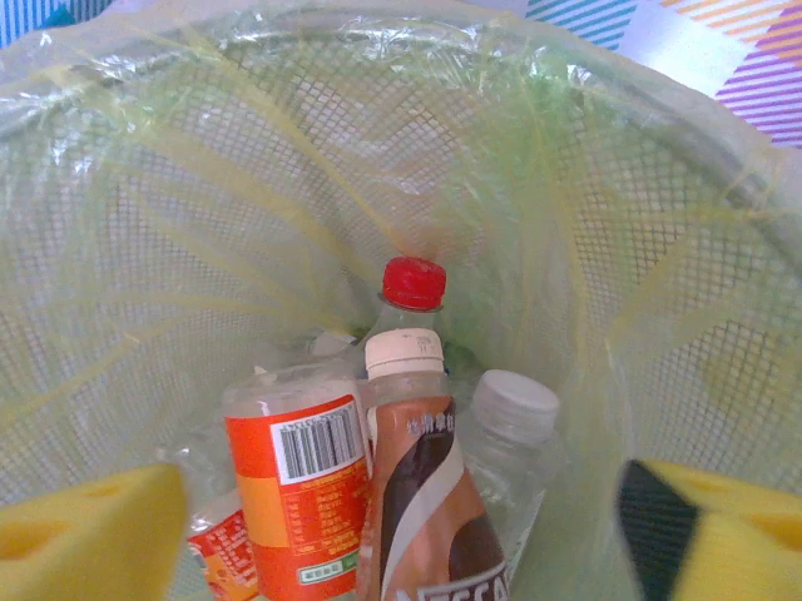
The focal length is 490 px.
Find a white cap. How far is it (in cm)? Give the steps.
Location: (396, 351)
Edge pixels: (366, 356), (440, 348)
Apparent size = √((440 - 366)² + (356 - 348)²) = 74 px
Actual size ≈ 3.2 cm
Depth = focal length · actual size / apparent size = 490 · 3.2 / 74 = 21.2 cm
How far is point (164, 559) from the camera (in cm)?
9.1
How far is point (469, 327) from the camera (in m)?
0.296
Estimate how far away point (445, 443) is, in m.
0.190
